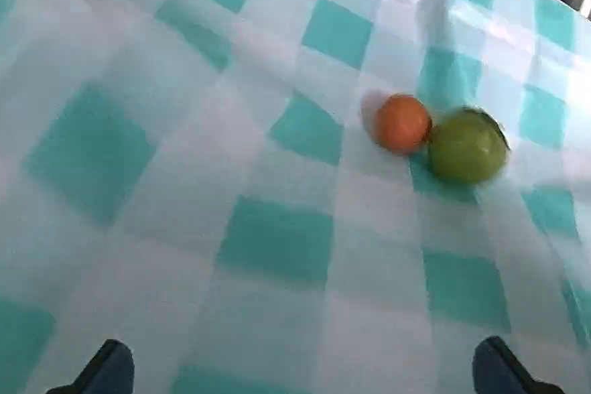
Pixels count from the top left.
**Question:** Locate a teal-and-white checked cloth and estimate the distance from the camera (cm).
**Answer:** (104, 188), 19.5 centimeters

**Question:** Say the depth of the green fruit.
**Answer:** ~28.8 centimeters.

